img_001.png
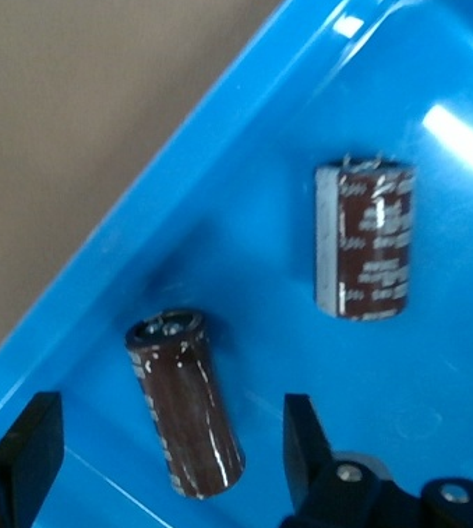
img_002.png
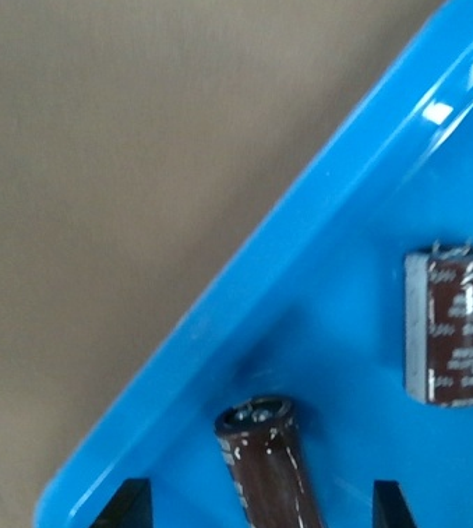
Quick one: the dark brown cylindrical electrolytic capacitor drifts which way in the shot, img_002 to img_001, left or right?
Left.
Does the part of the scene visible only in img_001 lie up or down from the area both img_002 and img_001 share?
Down.
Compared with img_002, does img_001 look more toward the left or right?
Right.
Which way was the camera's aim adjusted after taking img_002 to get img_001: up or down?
Down.
